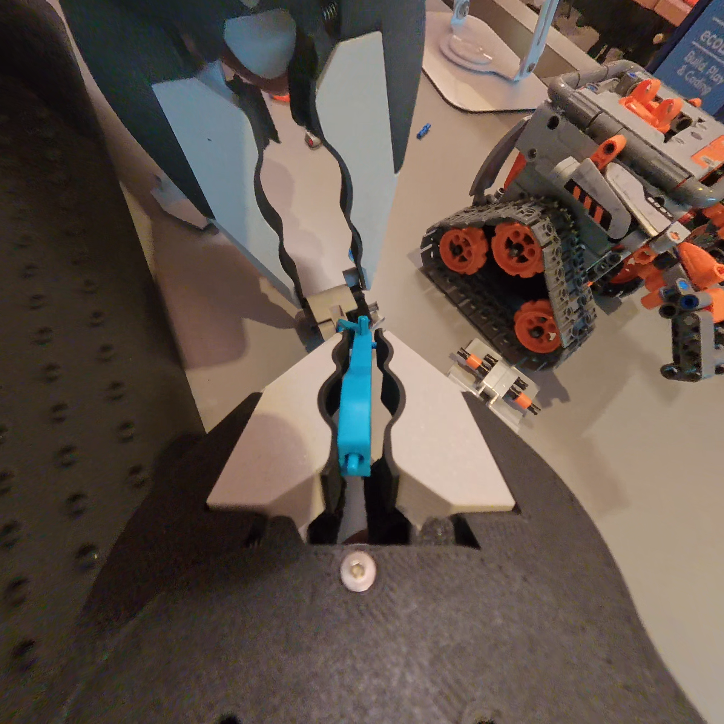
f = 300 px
Operator: Does pixel (608,400) appear closer to the camera than pixel (148,48) in this picture? (Y/N)
Robot: N
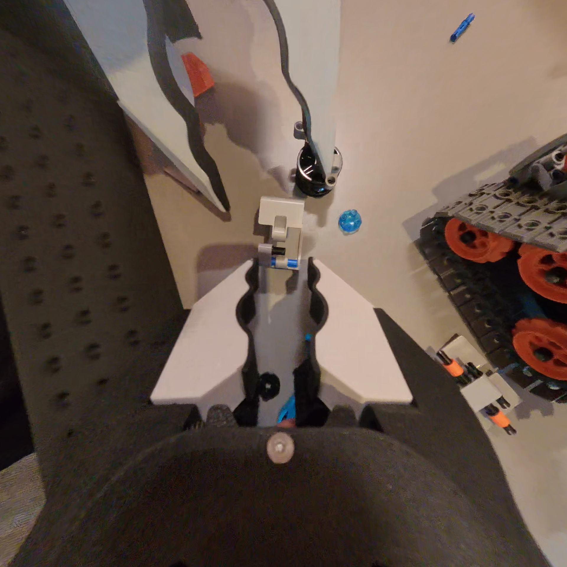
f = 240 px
Operator: Does pixel (104,67) appear closer to the camera than pixel (199,18) in this picture? (Y/N)
Robot: Y
